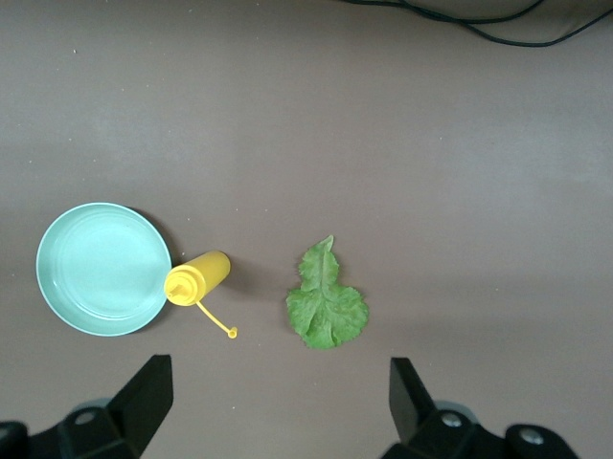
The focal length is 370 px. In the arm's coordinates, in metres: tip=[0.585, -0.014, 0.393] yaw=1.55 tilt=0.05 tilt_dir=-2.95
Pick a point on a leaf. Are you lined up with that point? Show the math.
Leaf: pixel (329, 311)
Going straight down, the gripper lands at: (302, 253)
Offset right in the picture ≈ 0.038 m
Offset up in the picture ≈ -0.087 m
Picture right, in the arm's axes = (cos(yaw), sin(yaw)) = (cos(1.55), sin(1.55)) = (0.021, 1.000)
Picture up, in the arm's axes = (-sin(yaw), cos(yaw)) = (-1.000, 0.021)
Move = offset right × picture right + offset up × picture up = 0.038 × (0.021, 1.000) + (-0.087) × (-1.000, 0.021) = (0.088, 0.036) m
New position = tip + move = (0.585, -0.014) + (0.088, 0.036) = (0.673, 0.022) m
Length of the move = √(0.088² + 0.036²) = 0.095 m
Lined up (within 0.02 m)? 0.095 ≥ 0.02, so no
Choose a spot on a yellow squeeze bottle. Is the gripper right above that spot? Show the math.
Yellow squeeze bottle: pixel (194, 277)
Going straight down, the gripper lands at: (302, 253)
Offset right in the picture ≈ -0.117 m
Offset up in the picture ≈ -0.007 m
Picture right, in the arm's axes = (cos(yaw), sin(yaw)) = (cos(1.55), sin(1.55)) = (0.021, 1.000)
Picture up, in the arm's axes = (-sin(yaw), cos(yaw)) = (-1.000, 0.021)
Move = offset right × picture right + offset up × picture up = -0.117 × (0.021, 1.000) + (-0.007) × (-1.000, 0.021) = (0.005, -0.117) m
New position = tip + move = (0.585, -0.014) + (0.005, -0.117) = (0.590, -0.131) m
Length of the move = √(0.005² + (-0.117)²) = 0.117 m
Lined up (within 0.02 m)? 0.117 ≥ 0.02, so no
